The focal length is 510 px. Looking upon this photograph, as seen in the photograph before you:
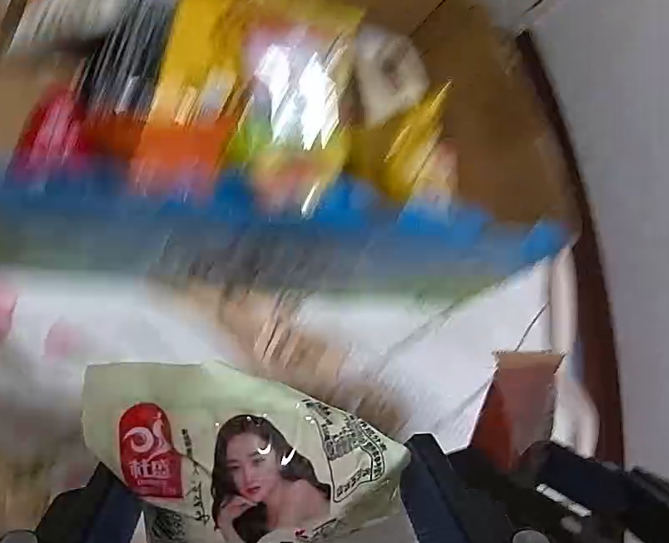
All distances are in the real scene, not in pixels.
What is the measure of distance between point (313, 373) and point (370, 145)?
0.14 m

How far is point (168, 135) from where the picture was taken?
25.1cm

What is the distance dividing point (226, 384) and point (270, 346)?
18.6cm

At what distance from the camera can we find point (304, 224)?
0.20m

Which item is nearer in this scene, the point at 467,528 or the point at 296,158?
the point at 467,528

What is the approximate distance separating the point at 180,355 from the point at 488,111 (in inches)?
10.85

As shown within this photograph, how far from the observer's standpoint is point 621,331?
5.416 feet

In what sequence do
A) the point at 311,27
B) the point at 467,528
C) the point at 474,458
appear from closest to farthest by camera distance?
1. the point at 467,528
2. the point at 474,458
3. the point at 311,27

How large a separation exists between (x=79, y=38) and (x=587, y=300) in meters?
1.78

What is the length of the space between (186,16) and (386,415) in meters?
0.28

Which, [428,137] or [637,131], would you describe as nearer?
[428,137]

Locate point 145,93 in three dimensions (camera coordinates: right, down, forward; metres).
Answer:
(-0.102, -0.100, 0.255)

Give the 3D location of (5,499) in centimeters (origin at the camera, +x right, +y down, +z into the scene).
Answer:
(-15.6, 10.9, 18.9)

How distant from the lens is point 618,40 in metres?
1.56

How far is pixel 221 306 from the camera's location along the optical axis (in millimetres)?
273

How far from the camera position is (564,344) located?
15.92 inches

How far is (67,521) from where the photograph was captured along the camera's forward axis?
77 millimetres

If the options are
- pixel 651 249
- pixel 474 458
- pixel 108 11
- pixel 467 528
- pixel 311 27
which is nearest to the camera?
pixel 467 528

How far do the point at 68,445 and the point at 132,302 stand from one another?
0.08 metres

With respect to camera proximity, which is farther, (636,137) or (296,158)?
(636,137)

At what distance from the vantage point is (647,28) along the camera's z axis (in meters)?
1.44

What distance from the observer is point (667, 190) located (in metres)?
1.46

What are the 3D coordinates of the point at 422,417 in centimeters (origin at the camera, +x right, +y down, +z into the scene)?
(5.7, 9.2, 31.1)
